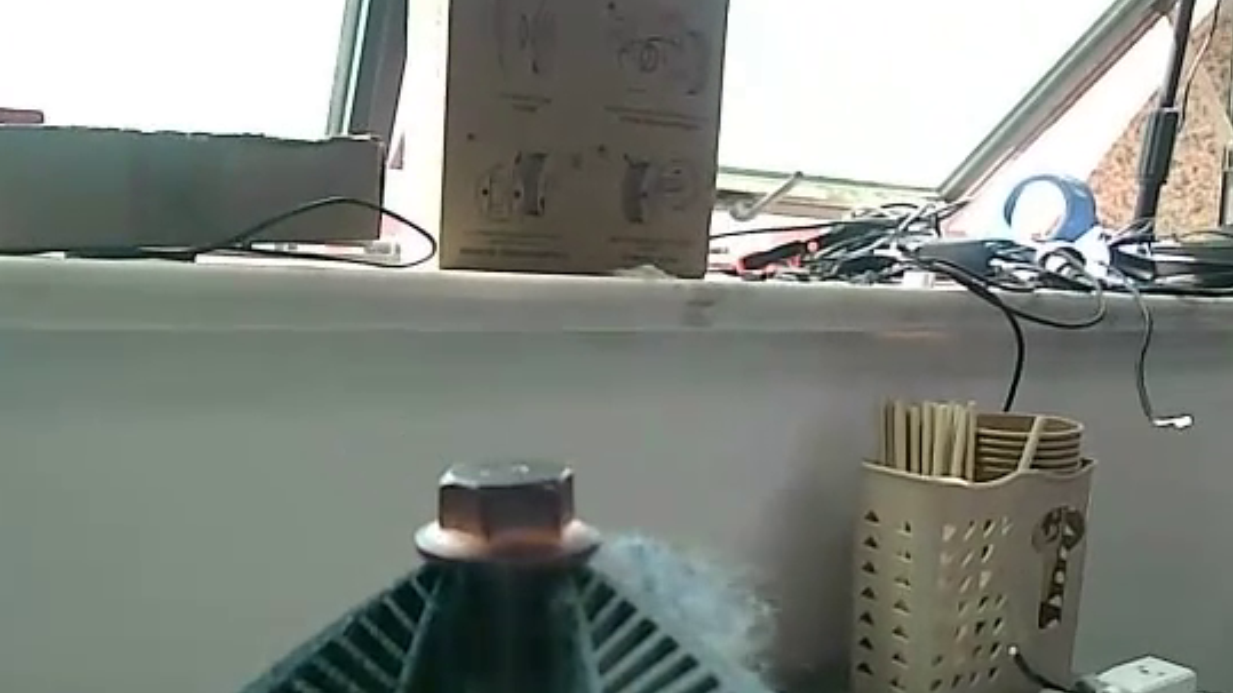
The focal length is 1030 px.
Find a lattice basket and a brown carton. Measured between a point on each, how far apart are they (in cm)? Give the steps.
Lattice basket: at (968, 577), depth ≈ 60.8 cm
Brown carton: at (573, 97), depth ≈ 59.8 cm
Gap across the image ≈ 36.4 cm
Depth gap = 60.8 - 59.8 = 1.0 cm
Distance = sqrt(gap across the image^2 + depth gap^2) = sqrt(36.4^2 + 1.0^2) = 36.4 cm
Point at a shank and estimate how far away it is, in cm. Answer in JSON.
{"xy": [506, 691], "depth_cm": 11.8}
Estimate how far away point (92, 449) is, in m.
0.452
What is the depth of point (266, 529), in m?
0.498
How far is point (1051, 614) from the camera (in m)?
0.647
